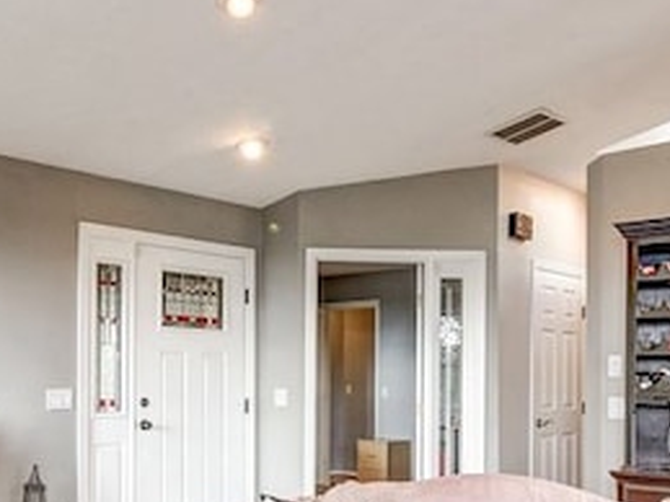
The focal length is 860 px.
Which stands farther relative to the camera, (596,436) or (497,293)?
(497,293)

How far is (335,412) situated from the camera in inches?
368

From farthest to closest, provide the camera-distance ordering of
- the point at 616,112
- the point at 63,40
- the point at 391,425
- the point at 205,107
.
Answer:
the point at 391,425 > the point at 616,112 > the point at 205,107 > the point at 63,40

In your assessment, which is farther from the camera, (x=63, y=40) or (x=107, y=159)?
(x=107, y=159)

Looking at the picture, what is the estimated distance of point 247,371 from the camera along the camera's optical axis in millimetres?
5959

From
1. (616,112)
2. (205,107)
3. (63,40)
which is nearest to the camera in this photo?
(63,40)

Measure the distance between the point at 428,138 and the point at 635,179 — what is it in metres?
1.19

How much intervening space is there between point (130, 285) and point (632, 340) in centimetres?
292

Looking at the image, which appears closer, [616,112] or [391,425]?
[616,112]

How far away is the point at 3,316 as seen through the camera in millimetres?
4644

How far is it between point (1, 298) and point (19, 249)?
303 millimetres

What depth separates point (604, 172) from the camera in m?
4.73

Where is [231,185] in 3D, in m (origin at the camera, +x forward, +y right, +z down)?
(5.68, -0.68, -0.41)

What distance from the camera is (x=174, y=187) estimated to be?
5.60 m

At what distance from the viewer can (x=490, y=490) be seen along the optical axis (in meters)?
2.95

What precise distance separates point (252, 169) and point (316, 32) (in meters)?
1.73

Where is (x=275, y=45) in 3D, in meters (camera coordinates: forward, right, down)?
(3.87, -0.27, -0.87)

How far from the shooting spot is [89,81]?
399 centimetres

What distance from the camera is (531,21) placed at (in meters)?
4.00

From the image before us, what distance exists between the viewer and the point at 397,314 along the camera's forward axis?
8.80 m

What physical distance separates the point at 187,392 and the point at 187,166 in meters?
1.47

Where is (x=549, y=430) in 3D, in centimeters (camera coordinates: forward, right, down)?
(603, 149, 127)

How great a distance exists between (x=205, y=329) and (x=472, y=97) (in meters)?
2.32
